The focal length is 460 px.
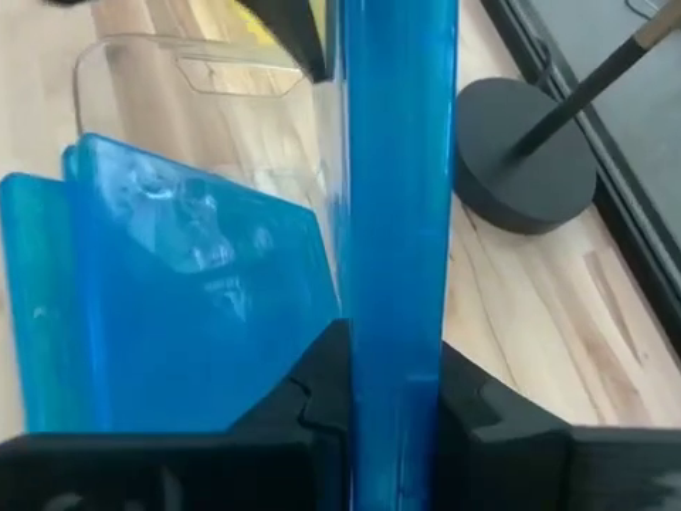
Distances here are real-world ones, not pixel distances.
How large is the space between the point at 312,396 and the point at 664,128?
2.554 m

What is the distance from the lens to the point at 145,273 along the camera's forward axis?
0.196m

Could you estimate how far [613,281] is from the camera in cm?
42.7

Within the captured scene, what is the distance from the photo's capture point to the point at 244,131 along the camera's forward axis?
14.27 inches

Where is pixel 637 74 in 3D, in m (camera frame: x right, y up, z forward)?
(1.390, 0.848, 2.192)

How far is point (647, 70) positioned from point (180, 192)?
267.2 centimetres

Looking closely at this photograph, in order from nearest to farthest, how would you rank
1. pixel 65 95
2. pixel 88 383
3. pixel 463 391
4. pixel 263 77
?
pixel 463 391 → pixel 88 383 → pixel 65 95 → pixel 263 77

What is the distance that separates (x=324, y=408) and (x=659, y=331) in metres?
0.462

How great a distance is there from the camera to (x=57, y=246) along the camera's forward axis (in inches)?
7.20

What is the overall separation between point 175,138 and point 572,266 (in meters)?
0.354

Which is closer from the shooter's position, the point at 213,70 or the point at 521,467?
the point at 521,467

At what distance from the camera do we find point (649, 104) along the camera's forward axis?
2.126 meters

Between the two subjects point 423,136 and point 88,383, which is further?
point 88,383

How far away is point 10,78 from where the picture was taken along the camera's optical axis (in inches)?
12.48

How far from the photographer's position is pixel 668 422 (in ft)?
1.271

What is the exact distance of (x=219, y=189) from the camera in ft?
0.768

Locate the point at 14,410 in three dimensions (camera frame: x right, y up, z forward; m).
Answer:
(-0.181, -0.086, 0.247)
